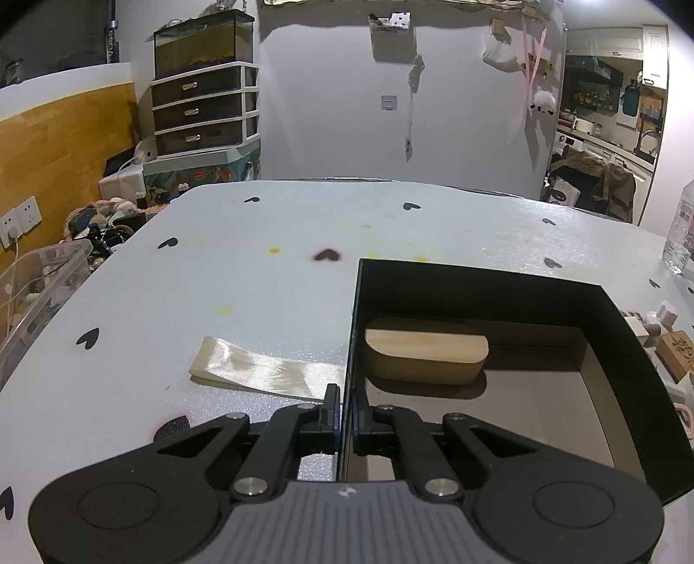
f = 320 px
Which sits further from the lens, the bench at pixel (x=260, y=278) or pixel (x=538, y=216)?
pixel (x=538, y=216)

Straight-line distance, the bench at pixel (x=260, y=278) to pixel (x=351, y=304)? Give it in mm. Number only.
99

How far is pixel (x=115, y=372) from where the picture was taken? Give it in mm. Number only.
214

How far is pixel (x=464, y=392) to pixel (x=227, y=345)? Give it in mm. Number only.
176

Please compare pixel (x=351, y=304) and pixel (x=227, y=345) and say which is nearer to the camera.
pixel (x=227, y=345)

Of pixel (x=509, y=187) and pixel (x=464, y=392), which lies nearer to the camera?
pixel (x=464, y=392)

